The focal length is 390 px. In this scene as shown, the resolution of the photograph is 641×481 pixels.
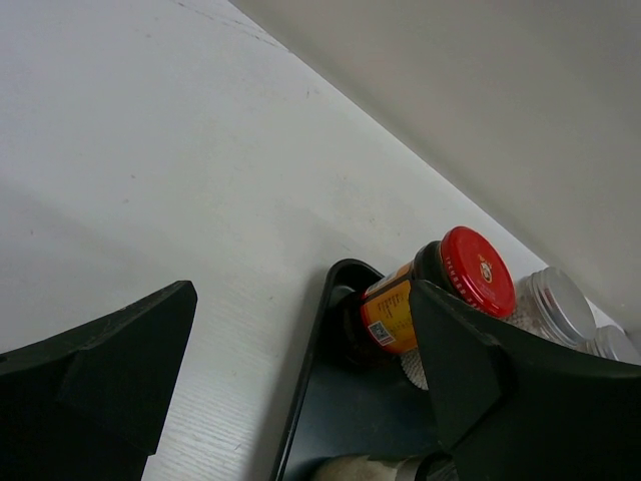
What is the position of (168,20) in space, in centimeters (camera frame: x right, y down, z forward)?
(-15.4, -24.0, 41.2)

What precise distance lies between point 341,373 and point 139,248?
181 millimetres

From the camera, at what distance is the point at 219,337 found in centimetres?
27.1

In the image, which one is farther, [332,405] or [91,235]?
[332,405]

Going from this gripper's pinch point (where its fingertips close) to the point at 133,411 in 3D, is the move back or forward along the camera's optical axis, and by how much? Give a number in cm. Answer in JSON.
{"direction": "back", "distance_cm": 4.9}

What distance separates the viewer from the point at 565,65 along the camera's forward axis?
1.671 ft

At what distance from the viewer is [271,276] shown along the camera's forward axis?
32.4 cm

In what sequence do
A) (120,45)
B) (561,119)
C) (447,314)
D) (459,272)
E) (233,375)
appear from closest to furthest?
(447,314) < (459,272) < (233,375) < (120,45) < (561,119)

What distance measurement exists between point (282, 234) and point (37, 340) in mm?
199

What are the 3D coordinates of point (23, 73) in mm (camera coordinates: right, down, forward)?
(-211, -126, 282)

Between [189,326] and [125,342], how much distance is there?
0.162ft

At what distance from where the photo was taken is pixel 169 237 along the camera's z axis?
286 millimetres

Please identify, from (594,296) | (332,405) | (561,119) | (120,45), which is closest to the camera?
(332,405)

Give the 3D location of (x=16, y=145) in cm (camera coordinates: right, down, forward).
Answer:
(-19.5, -6.6, 25.3)

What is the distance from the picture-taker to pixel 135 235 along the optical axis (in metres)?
0.271

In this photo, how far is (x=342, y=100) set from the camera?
55.2cm

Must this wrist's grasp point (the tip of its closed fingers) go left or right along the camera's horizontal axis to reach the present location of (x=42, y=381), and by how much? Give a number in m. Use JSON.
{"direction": "left", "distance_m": 0.043}

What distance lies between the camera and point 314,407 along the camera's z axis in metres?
0.286

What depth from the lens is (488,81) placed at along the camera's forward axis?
0.544 metres

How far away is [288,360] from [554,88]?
0.520m

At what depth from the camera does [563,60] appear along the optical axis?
0.506 metres

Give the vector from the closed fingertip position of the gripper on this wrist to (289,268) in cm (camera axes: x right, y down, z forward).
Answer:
(-1.5, 0.3, 19.1)

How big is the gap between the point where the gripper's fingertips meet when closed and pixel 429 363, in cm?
5.3

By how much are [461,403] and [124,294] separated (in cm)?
21.8

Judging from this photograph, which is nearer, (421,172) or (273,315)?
(273,315)

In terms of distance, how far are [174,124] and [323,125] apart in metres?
0.203

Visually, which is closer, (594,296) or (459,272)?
(459,272)
